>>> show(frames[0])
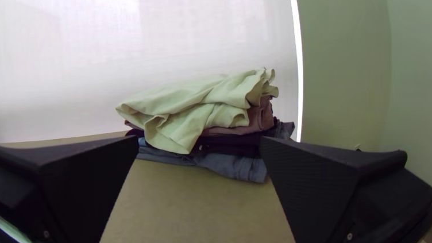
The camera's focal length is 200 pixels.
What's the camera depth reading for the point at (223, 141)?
32.2 centimetres

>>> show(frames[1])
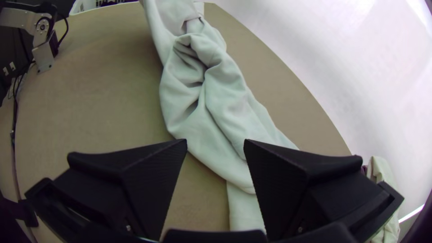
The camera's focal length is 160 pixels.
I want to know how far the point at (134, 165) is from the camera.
4.5 centimetres

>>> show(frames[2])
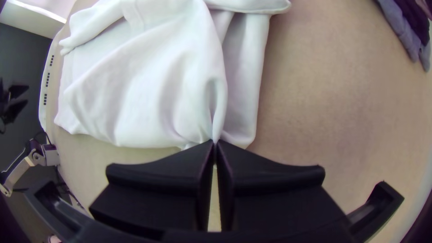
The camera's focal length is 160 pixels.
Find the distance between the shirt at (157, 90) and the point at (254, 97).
8.7 centimetres

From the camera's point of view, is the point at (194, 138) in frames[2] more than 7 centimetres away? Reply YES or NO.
YES

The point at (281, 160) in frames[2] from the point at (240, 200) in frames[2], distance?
9.7 centimetres

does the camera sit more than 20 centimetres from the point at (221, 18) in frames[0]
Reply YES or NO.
YES

